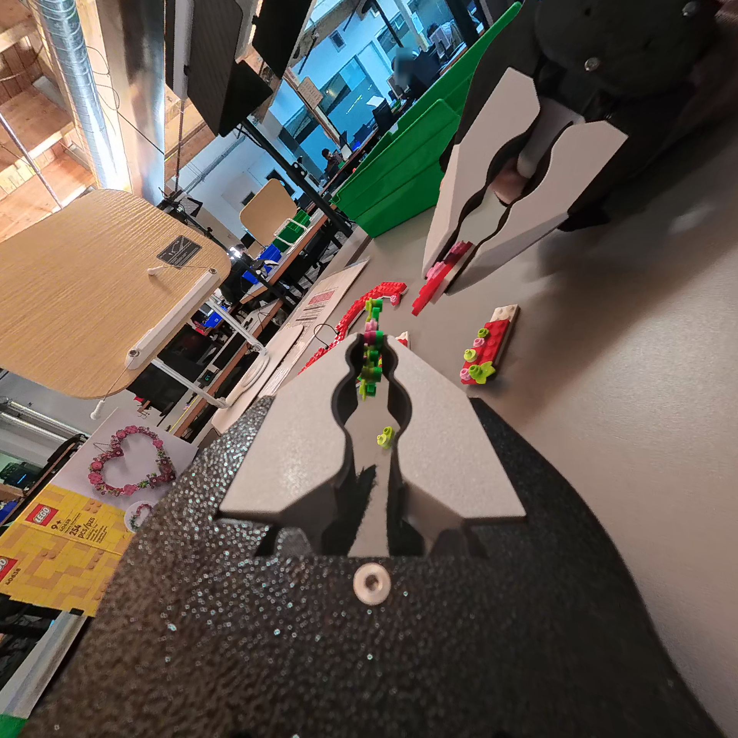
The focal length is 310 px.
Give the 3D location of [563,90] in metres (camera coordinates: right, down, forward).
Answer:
(0.096, -0.138, 0.153)

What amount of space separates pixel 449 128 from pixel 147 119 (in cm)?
476.4

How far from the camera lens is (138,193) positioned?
499.6 centimetres

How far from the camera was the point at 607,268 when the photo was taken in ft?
0.573

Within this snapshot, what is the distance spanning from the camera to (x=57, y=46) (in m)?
2.184

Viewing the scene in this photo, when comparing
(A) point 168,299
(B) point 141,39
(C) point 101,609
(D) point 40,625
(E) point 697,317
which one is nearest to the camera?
(C) point 101,609

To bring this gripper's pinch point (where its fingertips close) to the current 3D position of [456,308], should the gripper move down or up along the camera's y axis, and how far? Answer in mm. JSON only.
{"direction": "up", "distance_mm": 35}

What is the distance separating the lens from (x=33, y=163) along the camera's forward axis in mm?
2998

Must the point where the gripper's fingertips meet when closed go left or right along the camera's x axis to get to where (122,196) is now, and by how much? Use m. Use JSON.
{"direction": "left", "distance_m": 0.424}

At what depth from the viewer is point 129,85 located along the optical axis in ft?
10.157

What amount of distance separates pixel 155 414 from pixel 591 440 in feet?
19.414

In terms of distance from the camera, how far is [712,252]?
14.1 centimetres

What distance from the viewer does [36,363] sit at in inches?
15.13

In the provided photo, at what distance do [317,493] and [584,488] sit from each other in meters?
0.110

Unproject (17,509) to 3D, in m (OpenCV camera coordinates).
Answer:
(-4.491, 1.790, 3.956)

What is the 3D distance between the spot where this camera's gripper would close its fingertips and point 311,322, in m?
0.405

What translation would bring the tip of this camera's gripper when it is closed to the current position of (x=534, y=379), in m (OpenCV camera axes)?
(0.088, 0.021, 0.013)

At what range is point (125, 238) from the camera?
0.503m

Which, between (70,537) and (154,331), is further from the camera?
(154,331)

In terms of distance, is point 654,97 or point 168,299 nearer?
point 654,97

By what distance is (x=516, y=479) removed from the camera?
7.1 centimetres

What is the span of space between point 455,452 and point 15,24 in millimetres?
4254

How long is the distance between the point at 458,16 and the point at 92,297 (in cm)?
157.0

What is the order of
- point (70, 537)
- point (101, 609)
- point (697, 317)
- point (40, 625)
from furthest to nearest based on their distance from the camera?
point (40, 625) → point (70, 537) → point (697, 317) → point (101, 609)

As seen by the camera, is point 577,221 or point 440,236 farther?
point 577,221

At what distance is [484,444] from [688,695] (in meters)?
0.047

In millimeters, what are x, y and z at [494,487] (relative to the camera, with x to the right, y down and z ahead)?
(28, 27, 69)
